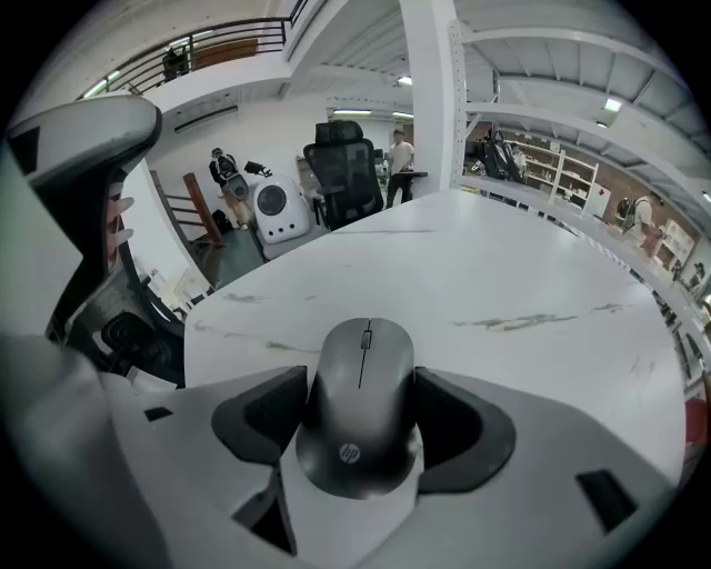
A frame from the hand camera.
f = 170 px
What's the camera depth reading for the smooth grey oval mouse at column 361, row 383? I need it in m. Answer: 0.085 meters
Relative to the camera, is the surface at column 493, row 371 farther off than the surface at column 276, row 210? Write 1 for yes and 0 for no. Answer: 0
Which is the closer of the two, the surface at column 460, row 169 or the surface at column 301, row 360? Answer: The surface at column 301, row 360
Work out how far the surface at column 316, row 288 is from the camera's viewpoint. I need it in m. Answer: 0.171 meters
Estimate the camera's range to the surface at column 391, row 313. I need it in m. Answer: 0.139 meters
